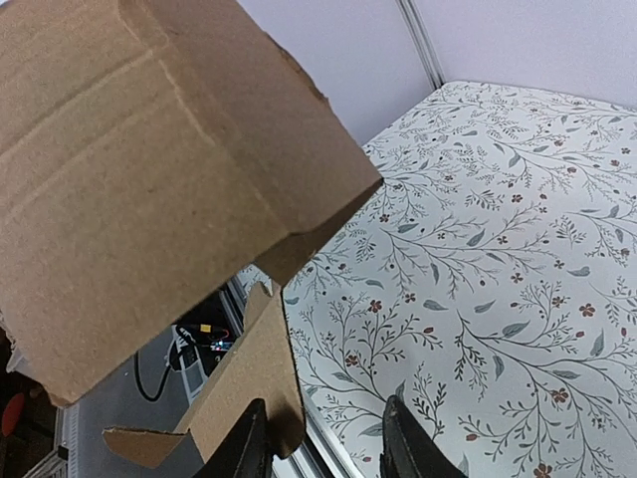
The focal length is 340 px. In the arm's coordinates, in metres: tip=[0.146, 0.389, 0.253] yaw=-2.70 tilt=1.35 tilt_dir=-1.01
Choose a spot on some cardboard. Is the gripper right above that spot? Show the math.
Cardboard: at (175, 154)
Going straight down, the gripper lands at: (323, 411)
Error right in the picture ≈ 0.014 m, ignoring height (the point only appears left of the landing spot because of the viewpoint)
Error up in the picture ≈ 0.015 m
Picture right, in the arm's axes = (cos(yaw), sin(yaw)) = (cos(-2.70), sin(-2.70)) = (-0.904, -0.427)
Picture up, in the arm's axes = (-sin(yaw), cos(yaw)) = (0.427, -0.904)
Move = error right × picture right + error up × picture up = 0.014 × (-0.904, -0.427) + 0.015 × (0.427, -0.904) = (-0.006, -0.020) m
Target = tip + move = (0.146, 0.389) + (-0.006, -0.020) = (0.140, 0.369) m
Distance to move = √((-0.006)² + (-0.020)²) = 0.021 m
Lined up (within 0.02 m)? 0.021 ≥ 0.02, so no
